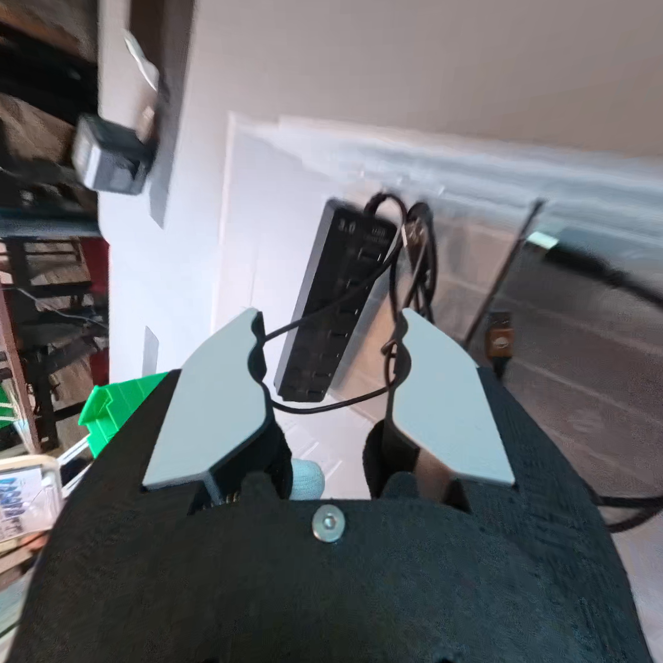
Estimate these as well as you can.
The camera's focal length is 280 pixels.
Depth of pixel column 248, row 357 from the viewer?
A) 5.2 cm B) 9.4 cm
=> B
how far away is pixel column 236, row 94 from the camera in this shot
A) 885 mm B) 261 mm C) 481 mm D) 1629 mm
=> B
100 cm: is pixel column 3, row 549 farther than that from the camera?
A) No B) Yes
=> B
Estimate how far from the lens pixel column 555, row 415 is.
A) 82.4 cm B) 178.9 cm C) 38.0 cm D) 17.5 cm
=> D
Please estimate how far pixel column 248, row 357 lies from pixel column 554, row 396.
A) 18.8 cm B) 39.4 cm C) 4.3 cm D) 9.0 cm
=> A
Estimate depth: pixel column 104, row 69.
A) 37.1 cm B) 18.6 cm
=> A
